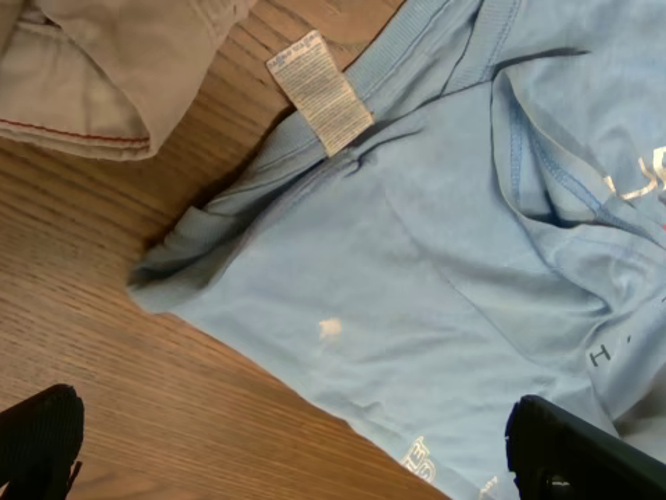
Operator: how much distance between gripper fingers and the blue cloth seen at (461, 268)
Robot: roughly 17.6cm
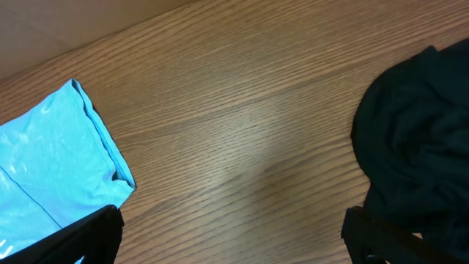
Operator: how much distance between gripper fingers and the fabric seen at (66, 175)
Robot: roughly 33.5cm
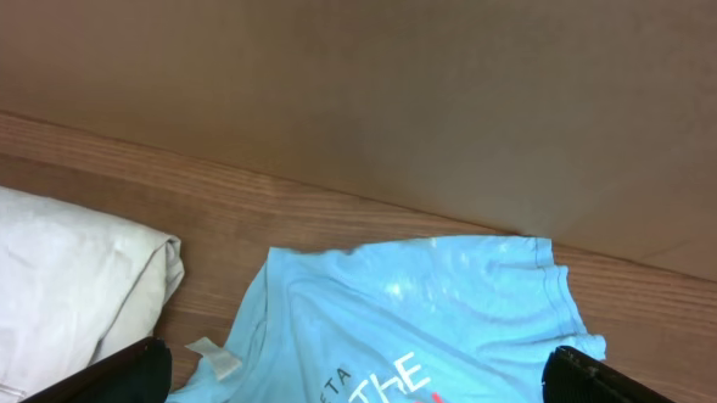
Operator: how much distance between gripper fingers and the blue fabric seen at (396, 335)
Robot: roughly 32.4cm
